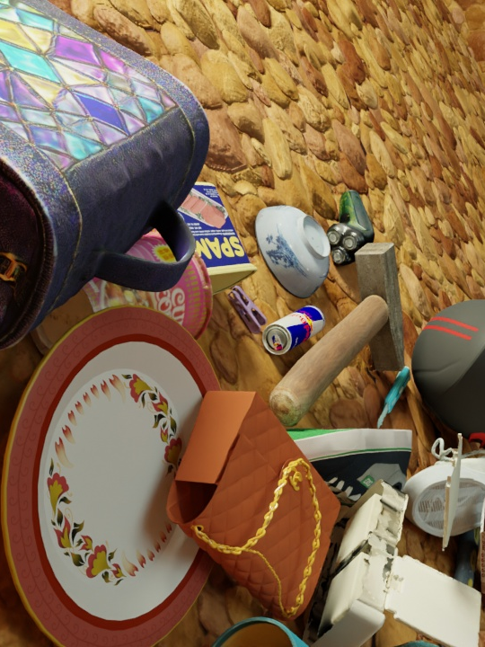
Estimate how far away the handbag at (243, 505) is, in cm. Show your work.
Opposite edges: (209, 391), (290, 619)
Actual span across the line of sight ≈ 18.5 cm
Span in pixels = sqrt((290 - 209)^2 + (619 - 391)^2) = 242 px
Focal length ≈ 820 px
Distance = focal length * actual span / span in pixels = 820 * 18.5 / 242 = 62.7 cm
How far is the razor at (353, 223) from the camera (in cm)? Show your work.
Opposite edges: (341, 194), (354, 261)
Actual span across the line of sight ≈ 8.9 cm
Span in pixels = sqrt((354 - 341)^2 + (261 - 194)^2) = 68 px
Distance = focal length * actual span / span in pixels = 820 * 8.9 / 68 = 107.3 cm
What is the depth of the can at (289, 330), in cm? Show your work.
Opposite edges: (263, 346), (323, 315)
Actual span across the line of sight ≈ 7.1 cm
Span in pixels = sqrt((323 - 263)^2 + (346 - 315)^2) = 68 px
Distance = focal length * actual span / span in pixels = 820 * 7.1 / 68 = 85.6 cm
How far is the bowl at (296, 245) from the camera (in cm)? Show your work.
Opposite edges: (292, 206), (292, 295)
Actual span across the line of sight ≈ 10.1 cm
Span in pixels = 295 - 206 = 89 px
Distance = focal length * actual span / span in pixels = 820 * 10.1 / 89 = 93.1 cm
